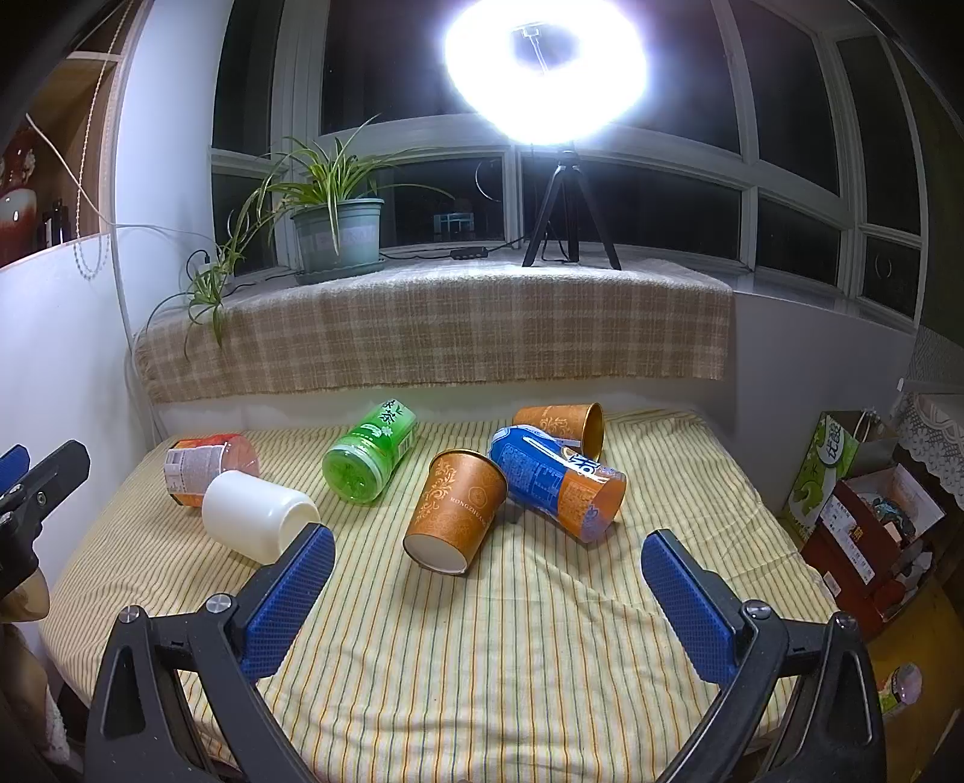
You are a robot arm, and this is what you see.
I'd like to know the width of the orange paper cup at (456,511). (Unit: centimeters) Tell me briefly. 6.1 cm, roughly.
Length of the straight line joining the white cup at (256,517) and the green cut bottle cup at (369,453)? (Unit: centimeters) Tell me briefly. About 12.3 cm.
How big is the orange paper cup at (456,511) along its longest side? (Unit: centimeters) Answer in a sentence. I'd put the orange paper cup at (456,511) at 10.1 cm.
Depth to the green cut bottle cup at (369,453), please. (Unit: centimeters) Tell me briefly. Looks like 33.4 cm.
